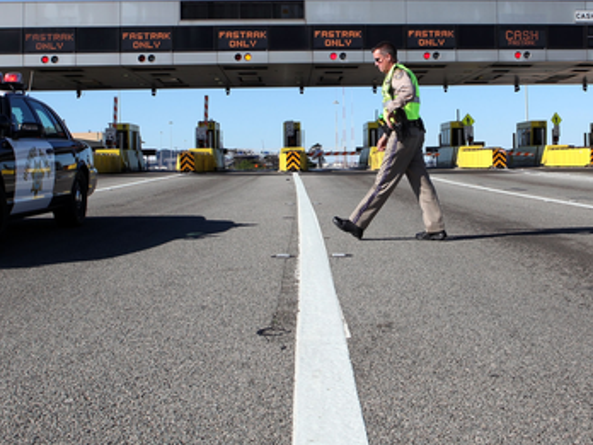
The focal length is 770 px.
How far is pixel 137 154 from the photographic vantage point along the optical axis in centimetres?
4310

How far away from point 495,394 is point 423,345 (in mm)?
711

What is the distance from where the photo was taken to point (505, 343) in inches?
134

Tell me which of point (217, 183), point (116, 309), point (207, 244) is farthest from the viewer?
point (217, 183)

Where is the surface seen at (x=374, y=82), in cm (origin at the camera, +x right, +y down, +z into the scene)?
(397, -714, 3902)

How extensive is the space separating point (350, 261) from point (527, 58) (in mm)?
26339

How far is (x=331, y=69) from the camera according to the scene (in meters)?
33.1

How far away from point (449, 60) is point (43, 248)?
25.0m

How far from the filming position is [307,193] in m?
16.1

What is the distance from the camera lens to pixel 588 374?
2.91m

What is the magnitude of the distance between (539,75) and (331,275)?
111 ft

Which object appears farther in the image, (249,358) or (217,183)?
(217,183)

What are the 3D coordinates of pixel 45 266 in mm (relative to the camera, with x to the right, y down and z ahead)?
(-1846, 318, 5936)

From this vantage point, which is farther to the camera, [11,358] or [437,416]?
[11,358]

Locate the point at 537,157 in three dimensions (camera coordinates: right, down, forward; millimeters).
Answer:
(14507, -3881, 45442)

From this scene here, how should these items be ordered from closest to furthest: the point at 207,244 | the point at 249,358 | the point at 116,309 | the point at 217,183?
1. the point at 249,358
2. the point at 116,309
3. the point at 207,244
4. the point at 217,183

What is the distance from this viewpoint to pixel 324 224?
29.8 feet

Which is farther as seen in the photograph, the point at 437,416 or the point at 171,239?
the point at 171,239

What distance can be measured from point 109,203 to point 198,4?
18890 mm

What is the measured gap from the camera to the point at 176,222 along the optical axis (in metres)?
9.40

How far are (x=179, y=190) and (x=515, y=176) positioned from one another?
12.1 m

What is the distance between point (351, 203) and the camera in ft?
42.1

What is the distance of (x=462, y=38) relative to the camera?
29.8 metres
